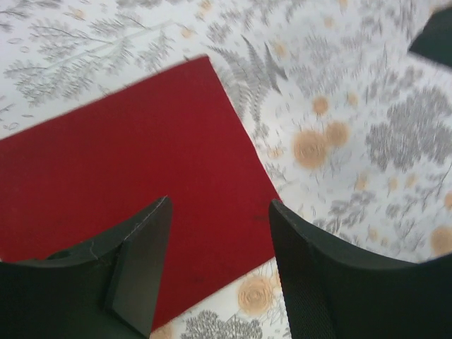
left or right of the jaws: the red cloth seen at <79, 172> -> Left.
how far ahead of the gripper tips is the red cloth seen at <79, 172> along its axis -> ~73 mm.
